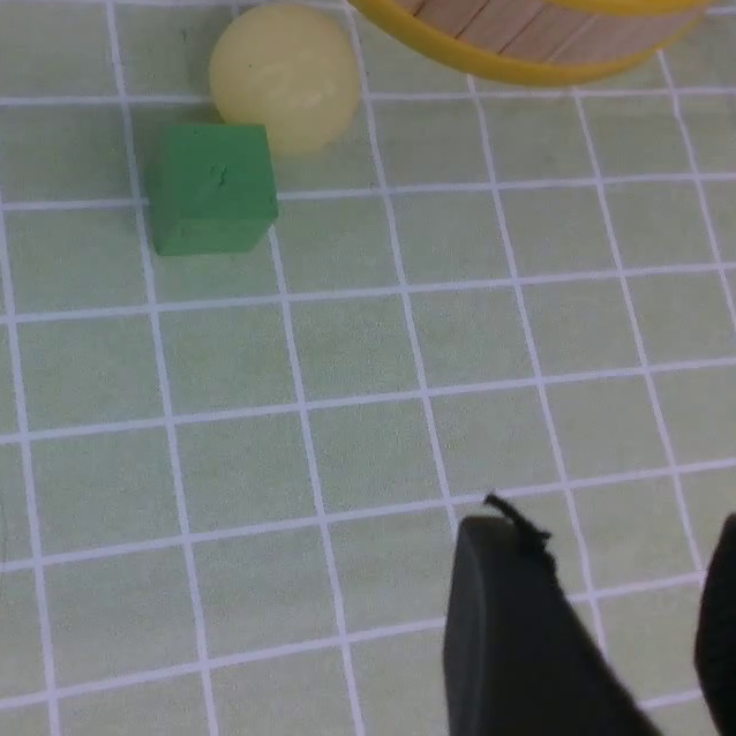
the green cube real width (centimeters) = 4.4
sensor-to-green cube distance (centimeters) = 33.9
